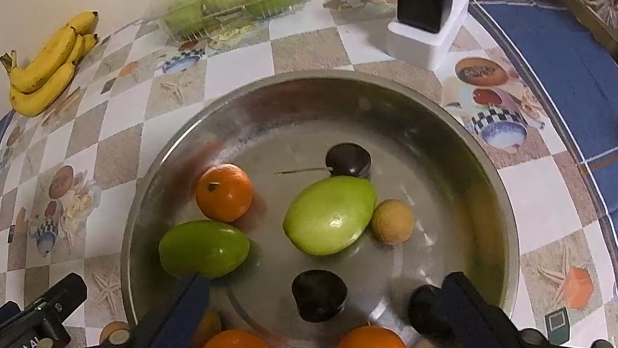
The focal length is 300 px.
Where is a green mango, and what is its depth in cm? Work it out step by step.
Position in the image: (328, 216)
Edges: (297, 247), (365, 179)
Span in the image = sqrt((365 - 297)^2 + (247 - 179)^2) = 96 px
True span ≈ 5.2 cm
Depth = focal length * true span / span in the image = 300 * 5.2 / 96 = 16.2 cm
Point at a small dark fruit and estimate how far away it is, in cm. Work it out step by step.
Position in the image: (320, 293)
Edges: (295, 302), (346, 286)
Span in the image = sqrt((346 - 295)^2 + (302 - 286)^2) = 53 px
True span ≈ 2.8 cm
Depth = focal length * true span / span in the image = 300 * 2.8 / 53 = 15.8 cm
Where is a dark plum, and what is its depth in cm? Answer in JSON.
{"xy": [422, 319], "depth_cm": 13.9}
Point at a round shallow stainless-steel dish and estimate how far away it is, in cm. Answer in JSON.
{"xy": [277, 124], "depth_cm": 21.2}
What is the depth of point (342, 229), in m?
0.15
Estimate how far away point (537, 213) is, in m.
0.17
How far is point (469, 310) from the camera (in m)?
0.08
